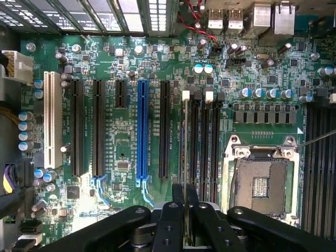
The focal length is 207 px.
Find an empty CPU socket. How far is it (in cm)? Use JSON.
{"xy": [260, 183], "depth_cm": 20.1}
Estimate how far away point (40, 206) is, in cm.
19.2
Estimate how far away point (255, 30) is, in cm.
17.8
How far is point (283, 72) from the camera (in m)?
0.199
